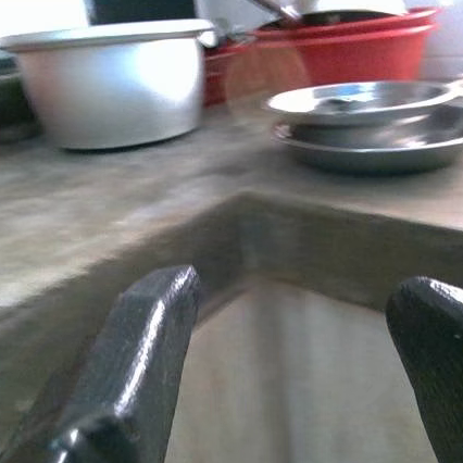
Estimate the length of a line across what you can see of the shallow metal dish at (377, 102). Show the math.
Real span ≈ 14.5 cm
Endpoints: (266, 108), (452, 98)
Span in the image = √((452 - 266)² + (108 - 98)²) = 186 px
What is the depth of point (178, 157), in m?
0.454
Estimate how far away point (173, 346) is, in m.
0.078
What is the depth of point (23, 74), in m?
0.466
